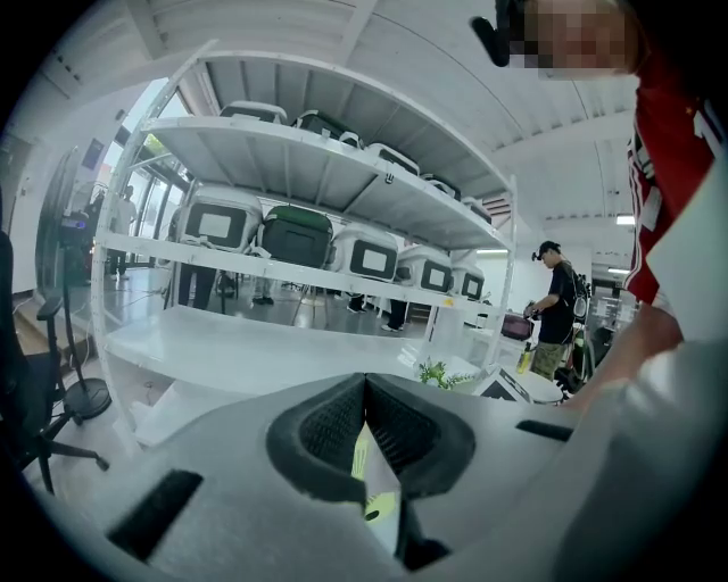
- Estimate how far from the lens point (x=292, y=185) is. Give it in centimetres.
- About 80.2 cm
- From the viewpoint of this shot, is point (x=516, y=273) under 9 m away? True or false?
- True
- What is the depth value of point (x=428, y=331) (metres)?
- About 1.565 m
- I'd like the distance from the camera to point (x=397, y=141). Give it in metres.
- About 0.812 m
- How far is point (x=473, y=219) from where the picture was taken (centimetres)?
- About 71.6 cm
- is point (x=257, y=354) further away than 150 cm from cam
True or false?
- False
